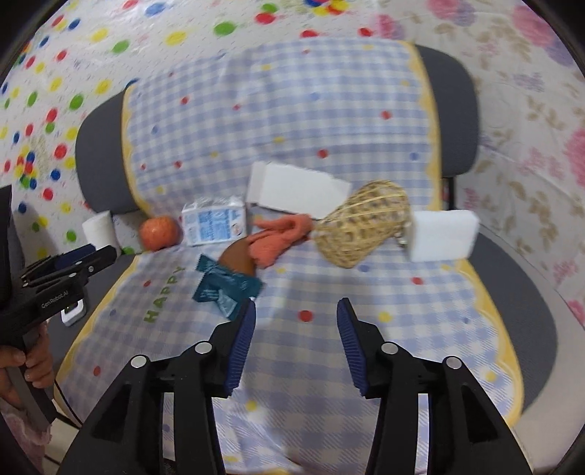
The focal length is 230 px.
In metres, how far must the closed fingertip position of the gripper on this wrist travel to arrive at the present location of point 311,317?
0.102

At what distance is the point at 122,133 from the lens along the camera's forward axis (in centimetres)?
30.4

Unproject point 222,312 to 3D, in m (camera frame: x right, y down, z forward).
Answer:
(-0.079, 0.070, 0.233)

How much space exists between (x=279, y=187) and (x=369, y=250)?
191mm

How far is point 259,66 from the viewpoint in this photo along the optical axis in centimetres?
28.3

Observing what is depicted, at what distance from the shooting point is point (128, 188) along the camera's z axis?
1.158 ft

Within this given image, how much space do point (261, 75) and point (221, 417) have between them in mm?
452

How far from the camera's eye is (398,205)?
0.931 feet

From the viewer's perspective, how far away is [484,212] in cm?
39.9

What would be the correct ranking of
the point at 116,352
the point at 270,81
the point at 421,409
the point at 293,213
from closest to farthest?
1. the point at 421,409
2. the point at 116,352
3. the point at 270,81
4. the point at 293,213

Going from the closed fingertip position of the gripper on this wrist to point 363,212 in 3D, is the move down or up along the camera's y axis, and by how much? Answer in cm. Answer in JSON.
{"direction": "up", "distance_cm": 8.1}

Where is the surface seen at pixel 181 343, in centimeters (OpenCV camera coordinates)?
(-11.9, 9.9, 20.0)

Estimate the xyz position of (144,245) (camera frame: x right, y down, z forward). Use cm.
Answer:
(-29.9, -0.8, 37.9)

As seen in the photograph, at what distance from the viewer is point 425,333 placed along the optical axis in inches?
7.59

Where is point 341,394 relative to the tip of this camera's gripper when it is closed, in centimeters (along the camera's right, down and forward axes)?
(3.7, 8.4, 2.6)

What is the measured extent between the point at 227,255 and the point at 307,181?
0.584 ft

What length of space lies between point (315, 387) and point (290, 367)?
2.9cm

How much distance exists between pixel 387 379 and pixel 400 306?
18.7 cm

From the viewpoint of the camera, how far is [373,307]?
9.11 inches

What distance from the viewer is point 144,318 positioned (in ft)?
0.785

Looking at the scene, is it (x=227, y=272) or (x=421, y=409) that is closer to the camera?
(x=421, y=409)

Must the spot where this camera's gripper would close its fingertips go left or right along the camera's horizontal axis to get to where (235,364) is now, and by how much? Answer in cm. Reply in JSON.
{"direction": "left", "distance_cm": 2.4}

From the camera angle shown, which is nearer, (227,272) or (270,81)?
(227,272)

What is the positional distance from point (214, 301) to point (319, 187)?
0.247 meters

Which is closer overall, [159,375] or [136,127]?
[159,375]

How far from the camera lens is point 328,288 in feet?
0.849

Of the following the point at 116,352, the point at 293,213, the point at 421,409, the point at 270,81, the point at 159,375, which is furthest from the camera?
the point at 293,213
